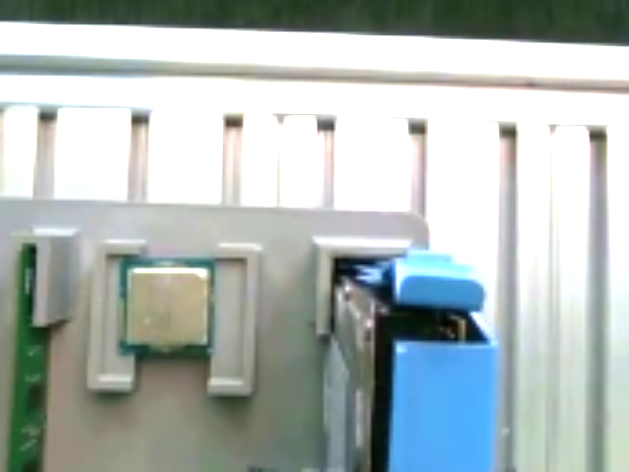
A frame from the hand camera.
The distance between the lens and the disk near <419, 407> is 13.2 centimeters.
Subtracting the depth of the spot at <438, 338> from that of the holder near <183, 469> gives 14.6 centimeters.
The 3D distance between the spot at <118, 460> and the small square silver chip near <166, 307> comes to 6.7 centimeters.
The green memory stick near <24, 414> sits 26.2 centimeters from the camera.
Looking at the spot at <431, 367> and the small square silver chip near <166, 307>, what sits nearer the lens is the spot at <431, 367>.
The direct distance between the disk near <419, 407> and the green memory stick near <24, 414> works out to 18.6 centimeters.
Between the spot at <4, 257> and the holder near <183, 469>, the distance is 11.2 centimeters.
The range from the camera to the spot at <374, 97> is 29.1 centimeters.
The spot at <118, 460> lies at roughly 28.1 centimeters from the camera.
